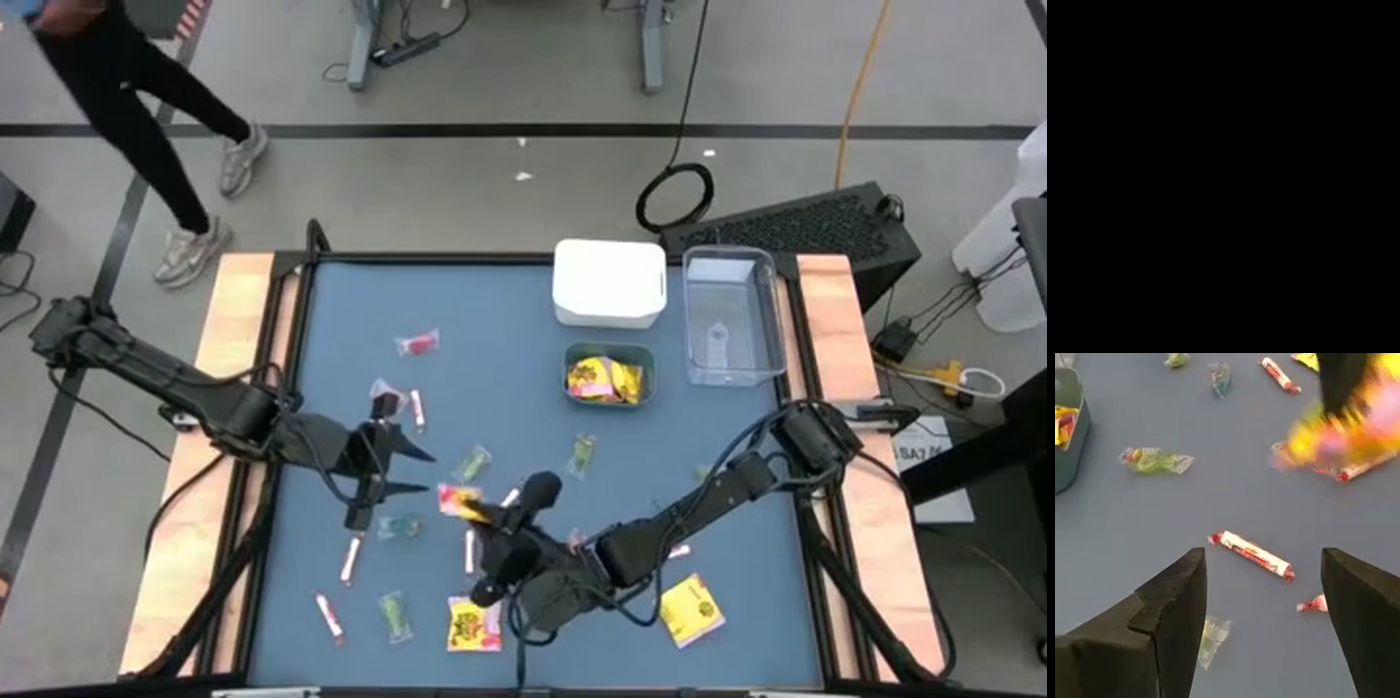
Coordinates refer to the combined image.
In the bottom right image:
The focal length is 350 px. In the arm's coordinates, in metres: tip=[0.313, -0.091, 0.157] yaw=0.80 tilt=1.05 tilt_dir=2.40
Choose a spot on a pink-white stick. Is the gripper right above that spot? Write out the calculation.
Pink-white stick: at (1251, 555)
Where the gripper would land: (1259, 692)
Gap right in the picture ≈ -0.002 m
Gap up in the picture ≈ 0.101 m
Picture right, in the arm's axes = (cos(yaw), sin(yaw)) = (cos(0.80), sin(0.80)) = (0.697, 0.717)
Picture up, in the arm's axes = (-sin(yaw), cos(yaw)) = (-0.717, 0.697)
Move = gap right × picture right + gap up × picture up = -0.002 × (0.697, 0.717) + 0.101 × (-0.717, 0.697) = (-0.074, 0.069) m
New position = tip + move = (0.313, -0.091) + (-0.074, 0.069) = (0.239, -0.022) m
Distance to move = √((-0.074)² + 0.069²) = 0.101 m
Lined up (within 0.02 m)? 0.101 ≥ 0.02, so no
